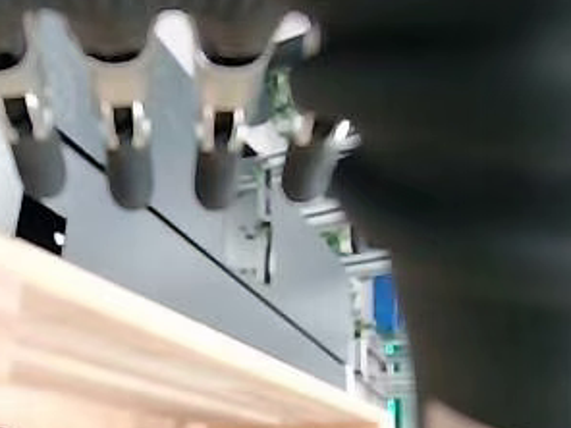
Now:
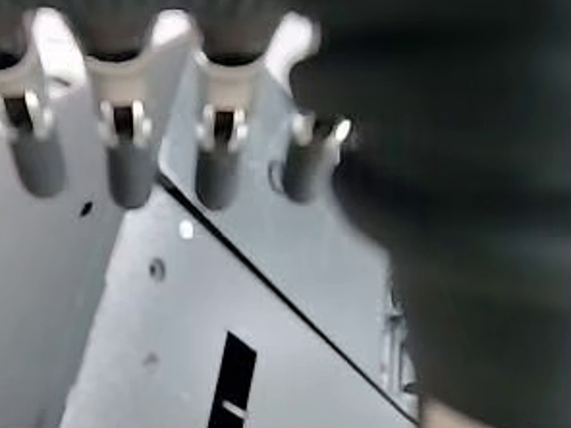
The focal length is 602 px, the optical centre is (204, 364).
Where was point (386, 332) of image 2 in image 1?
[229, 209]
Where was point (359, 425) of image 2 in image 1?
[201, 300]
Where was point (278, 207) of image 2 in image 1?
[80, 64]
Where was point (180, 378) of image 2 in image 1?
out of view
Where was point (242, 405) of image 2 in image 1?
hidden
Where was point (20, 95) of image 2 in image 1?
on the gripper
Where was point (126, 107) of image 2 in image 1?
on the gripper
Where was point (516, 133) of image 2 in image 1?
on the gripper
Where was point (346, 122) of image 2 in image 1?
on the gripper
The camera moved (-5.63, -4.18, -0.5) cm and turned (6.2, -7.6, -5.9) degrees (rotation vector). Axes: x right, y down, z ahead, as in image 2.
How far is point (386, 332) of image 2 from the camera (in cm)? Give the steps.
Match in image 1: (229, 209)
Lens distortion: small
Corrected for the turn = (229, 209) rotated by (-6.2, 7.6, 5.9) degrees = (321, 282)
Parallax in x = 321 − 386 = -65 px
Pixels from centre = 321 − 204 = 117 px
Depth = (focal length × move right − pixels from centre × move ahead) ÷ parallax = (602 × (-5.63) − 117 × (-0.5)) ÷ (-65) = (-3389.26 − (-58.5)) ÷ (-65) = -3330.76 ÷ (-65) = 51.2 cm
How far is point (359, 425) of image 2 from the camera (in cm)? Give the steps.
Match in image 1: (201, 300)
Lens distortion: small
Corrected for the turn = (201, 300) rotated by (-6.2, 7.6, 5.9) degrees = (284, 369)
Parallax in x = 284 − 359 = -75 px
Pixels from centre = 284 − 204 = 80 px
Depth = (focal length × move right − pixels from centre × move ahead) ÷ parallax = (602 × (-5.63) − 80 × (-0.5)) ÷ (-75) = (-3389.26 − (-40)) ÷ (-75) = -3349.26 ÷ (-75) = 44.7 cm
